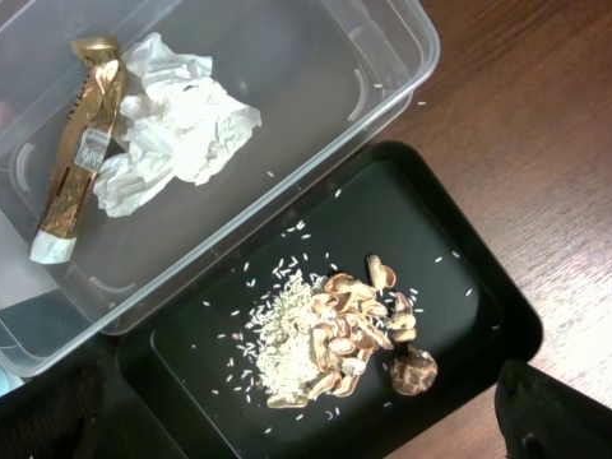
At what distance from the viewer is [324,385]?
332 millimetres

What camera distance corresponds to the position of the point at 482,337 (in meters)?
0.33

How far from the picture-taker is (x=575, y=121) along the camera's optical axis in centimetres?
30.9

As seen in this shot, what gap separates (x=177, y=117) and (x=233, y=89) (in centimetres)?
7.0

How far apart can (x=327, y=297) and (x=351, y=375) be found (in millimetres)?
65

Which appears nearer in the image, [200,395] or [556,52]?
[556,52]

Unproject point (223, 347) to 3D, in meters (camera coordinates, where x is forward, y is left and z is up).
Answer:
(0.339, 0.068, -0.097)

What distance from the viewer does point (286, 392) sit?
33.7cm

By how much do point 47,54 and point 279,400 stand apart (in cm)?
31.3

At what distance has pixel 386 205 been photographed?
0.32 metres

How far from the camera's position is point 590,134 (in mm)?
309

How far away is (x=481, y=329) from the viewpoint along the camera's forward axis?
0.33 m

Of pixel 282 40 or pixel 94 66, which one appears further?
pixel 282 40

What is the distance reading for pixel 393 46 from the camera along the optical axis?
0.998 feet

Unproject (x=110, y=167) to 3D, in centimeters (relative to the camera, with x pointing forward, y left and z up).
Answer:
(29.5, 14.2, 4.5)

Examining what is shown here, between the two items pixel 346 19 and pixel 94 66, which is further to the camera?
pixel 346 19

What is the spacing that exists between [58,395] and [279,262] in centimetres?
25.5
